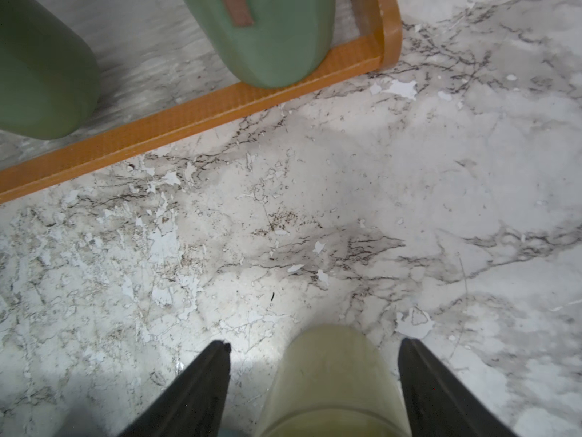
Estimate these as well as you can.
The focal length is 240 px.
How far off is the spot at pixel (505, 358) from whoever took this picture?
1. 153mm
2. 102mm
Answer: 1
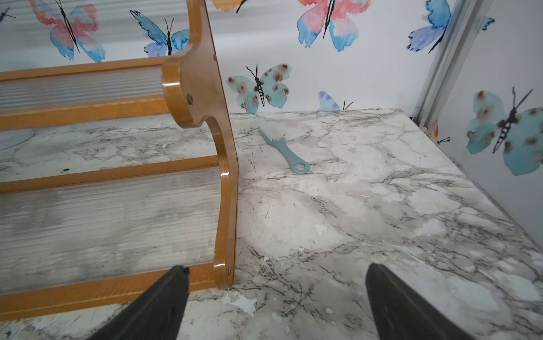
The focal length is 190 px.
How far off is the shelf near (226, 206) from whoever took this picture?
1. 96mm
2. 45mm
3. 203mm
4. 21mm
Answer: 3
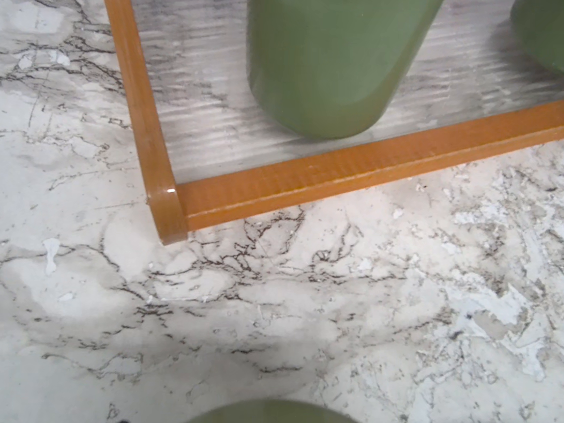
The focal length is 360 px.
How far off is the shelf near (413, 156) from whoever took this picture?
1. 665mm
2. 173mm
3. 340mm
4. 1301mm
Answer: 2
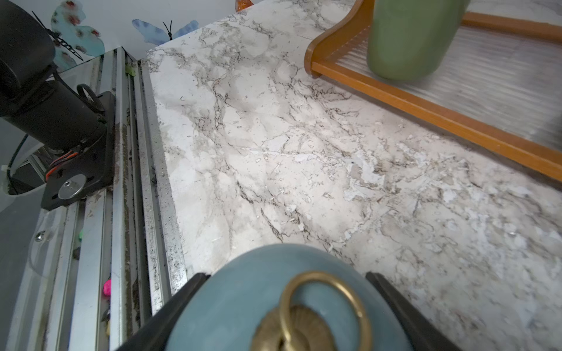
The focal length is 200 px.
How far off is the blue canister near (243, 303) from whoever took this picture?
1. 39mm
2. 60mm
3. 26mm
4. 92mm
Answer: 2
